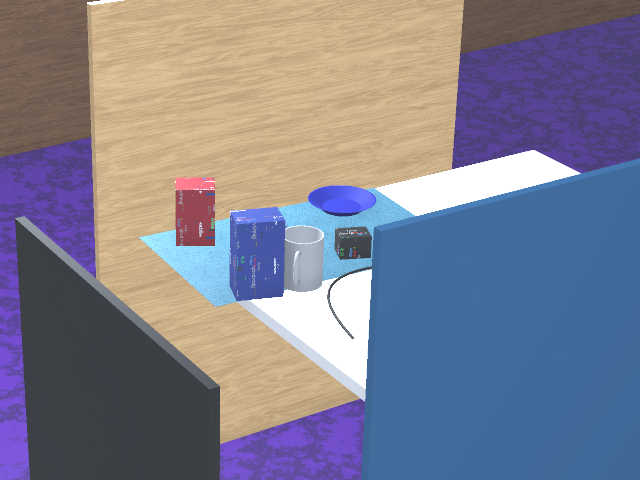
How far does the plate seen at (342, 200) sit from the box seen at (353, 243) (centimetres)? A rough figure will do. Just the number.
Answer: 29
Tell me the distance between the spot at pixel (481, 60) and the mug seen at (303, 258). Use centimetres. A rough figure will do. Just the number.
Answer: 400
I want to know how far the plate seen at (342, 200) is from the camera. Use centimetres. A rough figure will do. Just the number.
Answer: 351
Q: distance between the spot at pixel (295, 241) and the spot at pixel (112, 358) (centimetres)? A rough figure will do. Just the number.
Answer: 50
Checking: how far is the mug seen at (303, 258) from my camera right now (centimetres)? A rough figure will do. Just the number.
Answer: 308
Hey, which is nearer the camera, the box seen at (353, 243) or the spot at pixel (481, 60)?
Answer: box seen at (353, 243)
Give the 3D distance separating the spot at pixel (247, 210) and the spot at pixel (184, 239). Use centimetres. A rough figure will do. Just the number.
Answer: 27
